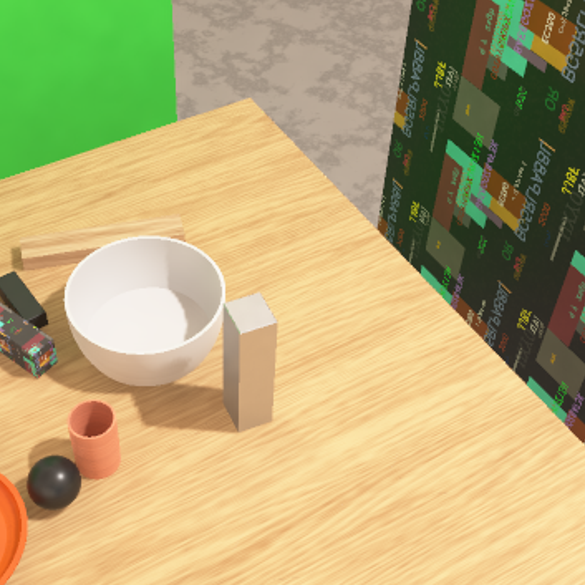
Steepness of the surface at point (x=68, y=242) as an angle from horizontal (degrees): 1
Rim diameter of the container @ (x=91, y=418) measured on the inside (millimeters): 34
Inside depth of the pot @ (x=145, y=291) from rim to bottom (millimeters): 56
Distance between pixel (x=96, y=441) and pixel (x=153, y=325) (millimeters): 173
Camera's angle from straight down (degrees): 43
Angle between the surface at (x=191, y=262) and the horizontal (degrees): 85
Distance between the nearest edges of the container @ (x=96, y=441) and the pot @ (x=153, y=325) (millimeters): 49
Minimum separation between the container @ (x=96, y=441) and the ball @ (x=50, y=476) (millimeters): 5
